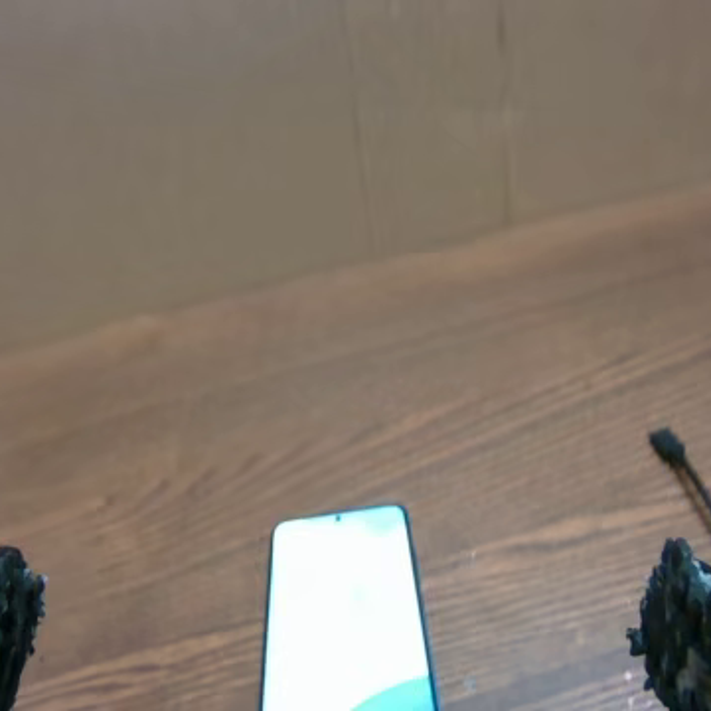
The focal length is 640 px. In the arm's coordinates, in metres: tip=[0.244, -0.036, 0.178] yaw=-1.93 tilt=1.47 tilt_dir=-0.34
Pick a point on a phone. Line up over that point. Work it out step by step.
Phone: pixel (346, 660)
Where the gripper would land: below the picture
Gap right in the picture ≈ -0.027 m
Gap up in the picture ≈ 0.103 m
Picture right, in the arm's axes = (cos(yaw), sin(yaw)) = (cos(-1.93), sin(-1.93)) = (-0.352, -0.936)
Picture up, in the arm's axes = (-sin(yaw), cos(yaw)) = (0.936, -0.352)
Move = gap right · picture right + gap up · picture up = -0.027 · (-0.352, -0.936) + 0.103 · (0.936, -0.352) = (0.106, -0.011) m
New position = tip + move = (0.244, -0.036) + (0.106, -0.011) = (0.350, -0.047) m
Distance to move = √(0.106² + (-0.011)²) = 0.107 m
Lined up before moving (within 0.02 m)? 0.107 ≥ 0.02, so no
